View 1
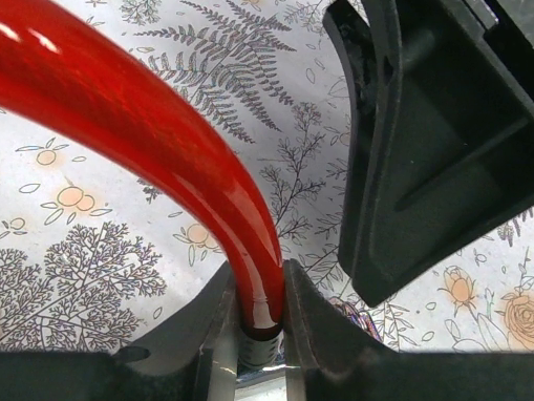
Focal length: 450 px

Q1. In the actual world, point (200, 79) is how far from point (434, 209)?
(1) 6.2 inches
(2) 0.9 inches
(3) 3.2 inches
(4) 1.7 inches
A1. 1

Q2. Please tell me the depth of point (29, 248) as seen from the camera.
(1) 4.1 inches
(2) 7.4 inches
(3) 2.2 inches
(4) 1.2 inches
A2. 2

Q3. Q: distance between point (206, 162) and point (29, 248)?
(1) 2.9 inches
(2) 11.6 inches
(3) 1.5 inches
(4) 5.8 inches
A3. 4

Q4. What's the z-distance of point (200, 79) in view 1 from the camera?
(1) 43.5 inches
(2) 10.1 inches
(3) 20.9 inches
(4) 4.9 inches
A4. 2

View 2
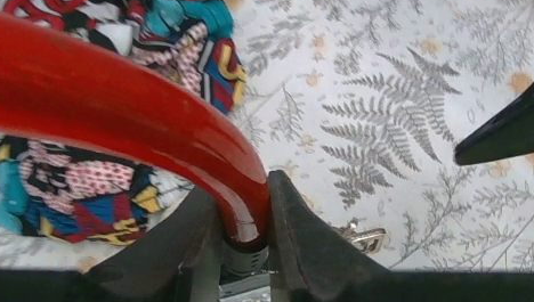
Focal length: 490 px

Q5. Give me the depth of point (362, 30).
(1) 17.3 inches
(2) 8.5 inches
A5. 1

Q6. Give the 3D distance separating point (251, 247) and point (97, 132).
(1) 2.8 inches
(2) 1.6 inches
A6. 1

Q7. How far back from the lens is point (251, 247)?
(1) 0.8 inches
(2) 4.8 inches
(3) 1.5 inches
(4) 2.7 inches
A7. 2

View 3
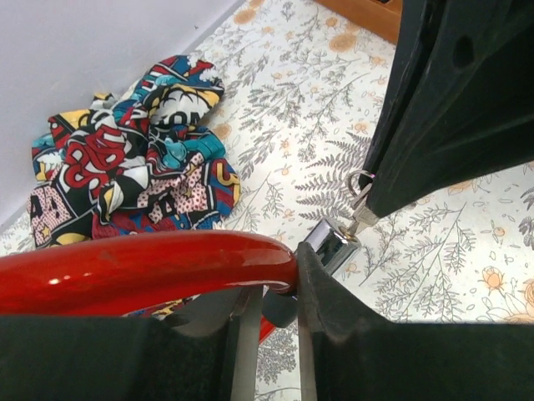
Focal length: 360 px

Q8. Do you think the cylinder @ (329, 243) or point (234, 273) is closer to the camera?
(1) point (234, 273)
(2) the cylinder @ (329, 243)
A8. 1

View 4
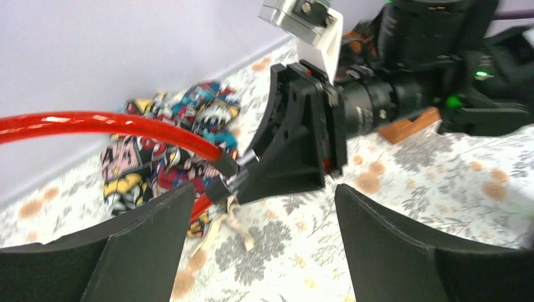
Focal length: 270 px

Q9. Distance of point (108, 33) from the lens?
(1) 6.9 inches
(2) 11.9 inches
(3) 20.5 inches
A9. 3

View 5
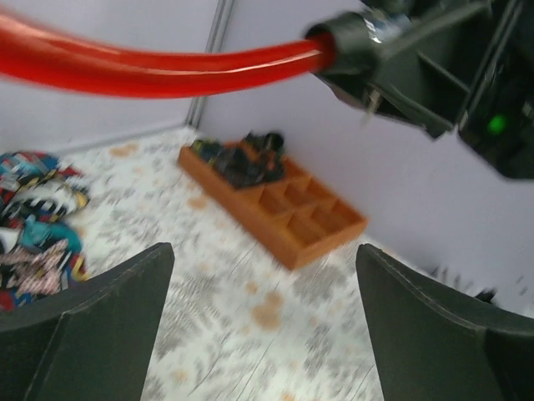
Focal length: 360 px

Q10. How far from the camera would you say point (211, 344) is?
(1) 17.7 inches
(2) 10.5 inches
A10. 1

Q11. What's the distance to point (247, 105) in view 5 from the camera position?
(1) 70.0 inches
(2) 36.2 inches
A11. 2

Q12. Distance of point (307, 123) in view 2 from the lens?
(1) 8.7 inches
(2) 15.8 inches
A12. 2

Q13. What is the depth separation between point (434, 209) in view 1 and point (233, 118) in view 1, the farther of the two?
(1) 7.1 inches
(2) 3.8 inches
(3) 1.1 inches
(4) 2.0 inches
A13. 2

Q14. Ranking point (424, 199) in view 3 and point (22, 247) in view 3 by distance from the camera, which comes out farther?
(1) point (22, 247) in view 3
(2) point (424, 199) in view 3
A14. 1

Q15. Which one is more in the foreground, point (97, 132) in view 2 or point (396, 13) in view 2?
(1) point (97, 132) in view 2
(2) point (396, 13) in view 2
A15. 1

